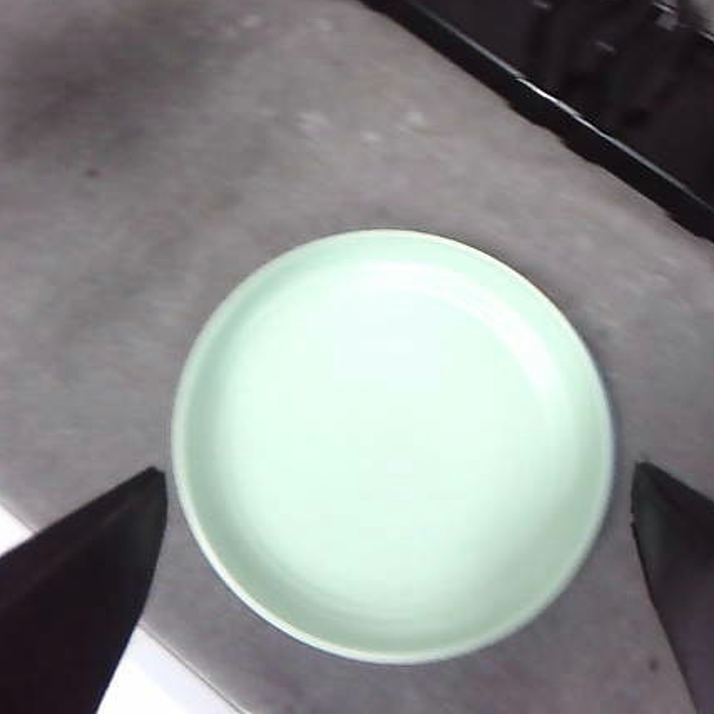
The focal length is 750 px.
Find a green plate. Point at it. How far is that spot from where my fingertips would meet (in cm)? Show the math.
Where the fingertips would meet: pixel (405, 491), depth ≈ 12.3 cm
Green plate: pixel (393, 438), depth ≈ 37.6 cm
Forward = object depth − fingertip depth = 37.6 − 12.3 = 25.3 cm
Right of the fingertips ≈ -0.4 cm
Down from the fingertips ≈ 3.5 cm
Total distance = √(forward² + right² + down²) = √(25.3² + (-0.4)² + 3.5²) = 25.5 cm
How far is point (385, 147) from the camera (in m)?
0.446
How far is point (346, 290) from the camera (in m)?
0.395
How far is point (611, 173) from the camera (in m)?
0.447
